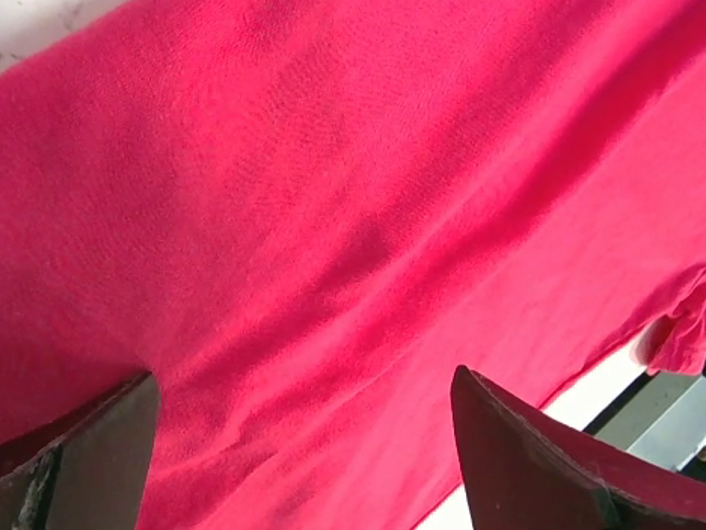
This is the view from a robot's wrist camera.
Distance from the claw tips to the cloth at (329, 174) is estimated at 52 millimetres.
